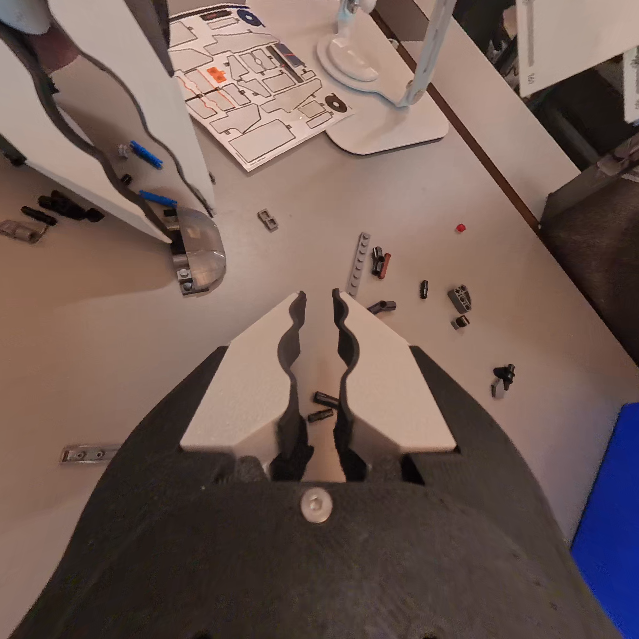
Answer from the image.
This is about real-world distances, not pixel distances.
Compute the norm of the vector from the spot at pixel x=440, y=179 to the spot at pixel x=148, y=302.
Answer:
11.7 in
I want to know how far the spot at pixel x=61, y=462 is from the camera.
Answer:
5.2 in
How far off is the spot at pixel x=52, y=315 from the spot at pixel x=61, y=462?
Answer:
3.1 in
